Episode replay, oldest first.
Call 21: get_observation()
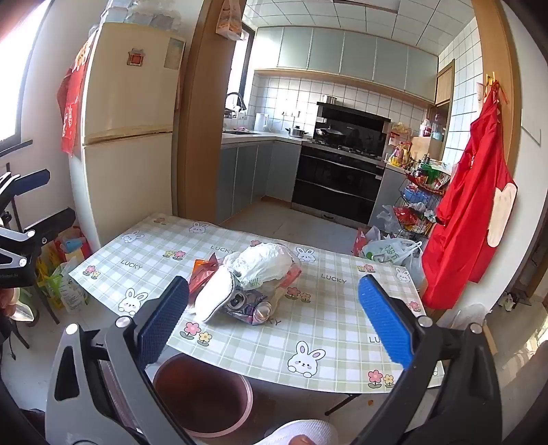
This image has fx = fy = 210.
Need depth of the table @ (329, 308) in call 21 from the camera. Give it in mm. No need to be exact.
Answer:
The image puts the table @ (329, 308) in call 21 at a depth of 576 mm.
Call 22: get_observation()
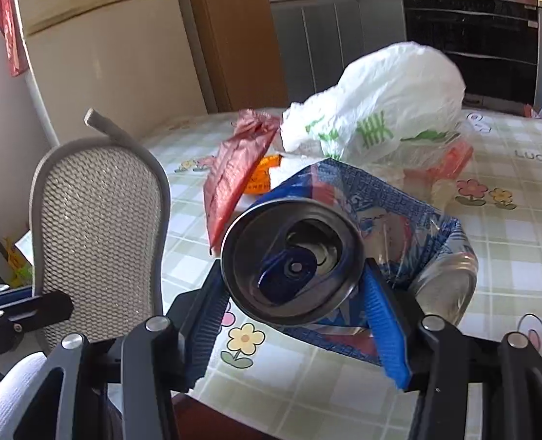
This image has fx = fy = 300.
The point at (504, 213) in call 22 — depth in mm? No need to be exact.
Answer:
The camera is separated from the point at (504, 213) in call 22 by 259 mm.
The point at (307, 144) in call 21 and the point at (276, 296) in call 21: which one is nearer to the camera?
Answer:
In the comparison between the point at (307, 144) in call 21 and the point at (276, 296) in call 21, the closer to the camera is the point at (276, 296) in call 21.
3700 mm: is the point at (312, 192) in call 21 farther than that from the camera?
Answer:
No
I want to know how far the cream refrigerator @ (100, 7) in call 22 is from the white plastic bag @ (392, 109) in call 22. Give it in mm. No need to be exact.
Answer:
The straight-line distance between the cream refrigerator @ (100, 7) in call 22 and the white plastic bag @ (392, 109) in call 22 is 780 mm.
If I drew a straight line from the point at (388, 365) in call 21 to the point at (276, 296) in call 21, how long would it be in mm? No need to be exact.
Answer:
As the crow flies, the point at (388, 365) in call 21 to the point at (276, 296) in call 21 is 382 mm.
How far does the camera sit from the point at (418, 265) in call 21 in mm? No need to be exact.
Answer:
Along the camera's viewing axis, the point at (418, 265) in call 21 is 1207 mm out.
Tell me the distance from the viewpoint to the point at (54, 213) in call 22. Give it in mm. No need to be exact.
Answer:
From the lens, the point at (54, 213) in call 22 is about 136 mm away.
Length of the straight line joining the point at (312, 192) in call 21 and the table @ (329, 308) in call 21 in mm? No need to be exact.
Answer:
Measured point to point, the point at (312, 192) in call 21 and the table @ (329, 308) in call 21 are 1858 mm apart.
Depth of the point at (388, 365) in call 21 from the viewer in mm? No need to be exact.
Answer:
From where the picture was taken, the point at (388, 365) in call 21 is about 389 mm away.
